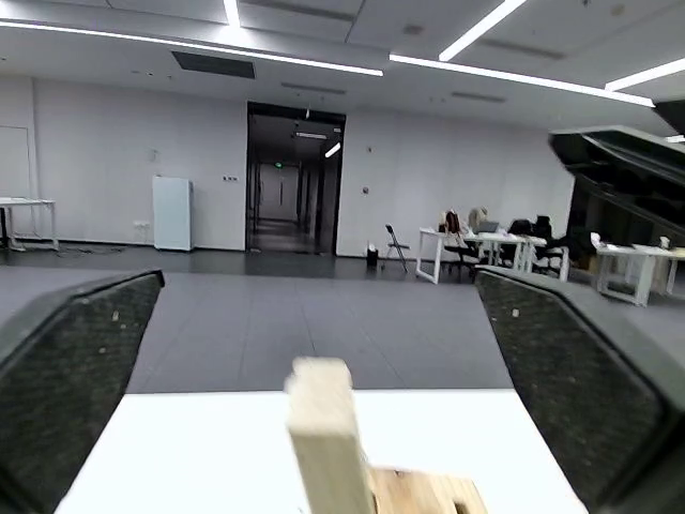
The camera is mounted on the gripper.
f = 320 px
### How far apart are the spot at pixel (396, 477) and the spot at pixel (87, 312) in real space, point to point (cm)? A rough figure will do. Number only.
35

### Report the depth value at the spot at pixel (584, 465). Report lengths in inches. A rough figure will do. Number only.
2

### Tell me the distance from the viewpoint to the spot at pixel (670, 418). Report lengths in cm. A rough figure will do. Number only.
4

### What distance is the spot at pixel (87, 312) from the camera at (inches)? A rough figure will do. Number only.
3

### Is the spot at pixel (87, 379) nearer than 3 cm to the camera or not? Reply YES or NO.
NO.

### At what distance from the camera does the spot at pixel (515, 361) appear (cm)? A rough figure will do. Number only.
8

